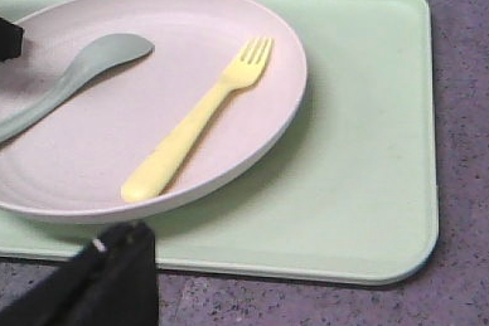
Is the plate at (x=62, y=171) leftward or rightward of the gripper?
Left for the plate.
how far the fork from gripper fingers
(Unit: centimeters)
About 31.6 cm.
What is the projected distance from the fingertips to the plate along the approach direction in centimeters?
23.4 cm more.
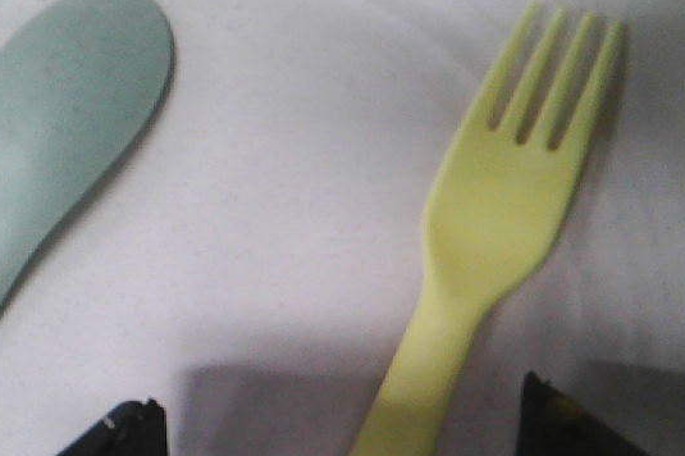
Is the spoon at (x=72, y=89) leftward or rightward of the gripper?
Left for the spoon at (x=72, y=89).
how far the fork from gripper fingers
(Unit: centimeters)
About 5.6 cm.
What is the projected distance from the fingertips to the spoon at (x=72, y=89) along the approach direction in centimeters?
3.7 cm more.
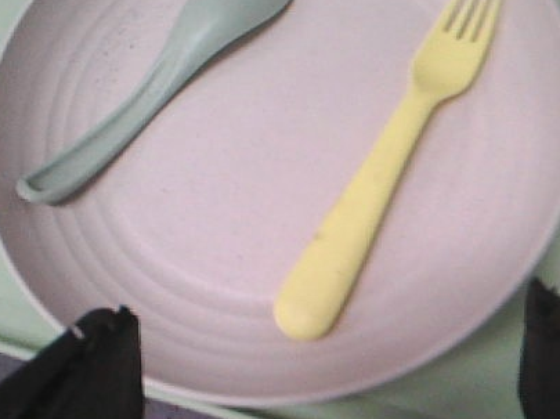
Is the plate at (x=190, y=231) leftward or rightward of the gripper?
Left for the plate.
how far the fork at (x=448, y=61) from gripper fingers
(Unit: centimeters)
About 18.4 cm.
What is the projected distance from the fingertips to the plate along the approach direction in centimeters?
14.0 cm more.
